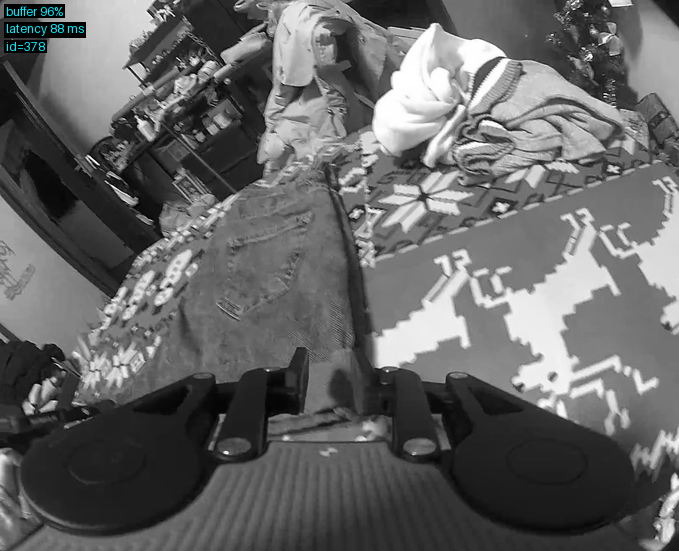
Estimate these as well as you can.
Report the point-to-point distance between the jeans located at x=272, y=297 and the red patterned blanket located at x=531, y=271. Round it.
23 cm
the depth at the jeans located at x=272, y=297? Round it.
31 cm
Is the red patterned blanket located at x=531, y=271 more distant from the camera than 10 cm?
yep
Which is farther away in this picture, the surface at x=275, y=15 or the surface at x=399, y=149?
the surface at x=275, y=15
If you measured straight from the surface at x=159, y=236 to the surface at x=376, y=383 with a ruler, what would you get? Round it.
235 cm
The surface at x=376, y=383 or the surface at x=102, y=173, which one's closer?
the surface at x=376, y=383
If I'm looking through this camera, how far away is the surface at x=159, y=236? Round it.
205 cm
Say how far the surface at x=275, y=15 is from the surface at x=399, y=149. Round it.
124 cm
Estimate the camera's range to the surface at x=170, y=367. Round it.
33 cm
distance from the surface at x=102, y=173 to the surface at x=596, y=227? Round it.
237 cm
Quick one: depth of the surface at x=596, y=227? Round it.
18 cm
